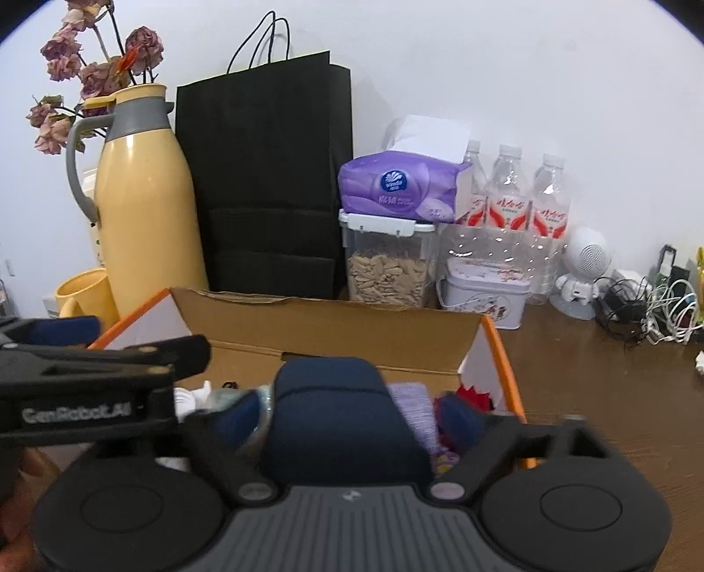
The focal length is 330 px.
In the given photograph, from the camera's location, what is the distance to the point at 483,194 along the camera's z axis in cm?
40.1

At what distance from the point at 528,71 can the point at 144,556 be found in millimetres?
569

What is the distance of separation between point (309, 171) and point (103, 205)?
25.4 centimetres

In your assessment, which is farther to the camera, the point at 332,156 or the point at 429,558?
the point at 332,156

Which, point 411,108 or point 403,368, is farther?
point 411,108

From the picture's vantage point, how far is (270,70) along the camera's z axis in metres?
0.313

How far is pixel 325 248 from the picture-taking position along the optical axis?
1.347ft

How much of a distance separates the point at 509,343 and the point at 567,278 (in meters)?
0.187

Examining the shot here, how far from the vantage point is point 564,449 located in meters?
0.066

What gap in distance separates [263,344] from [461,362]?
0.662 feet

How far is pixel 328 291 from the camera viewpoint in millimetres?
433

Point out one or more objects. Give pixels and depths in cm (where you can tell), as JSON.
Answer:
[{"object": "navy zip case", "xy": [335, 418]}, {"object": "box", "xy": [335, 326], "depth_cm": 30.6}]

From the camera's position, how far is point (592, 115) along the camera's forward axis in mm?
323

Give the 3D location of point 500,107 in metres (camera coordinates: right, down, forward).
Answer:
(0.213, -0.303, 0.365)

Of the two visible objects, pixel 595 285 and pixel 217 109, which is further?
pixel 595 285

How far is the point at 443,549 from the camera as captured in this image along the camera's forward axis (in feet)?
0.134

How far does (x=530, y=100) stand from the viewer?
34.6cm

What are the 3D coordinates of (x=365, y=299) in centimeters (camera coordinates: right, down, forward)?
(1.6, -2.3, 42.1)
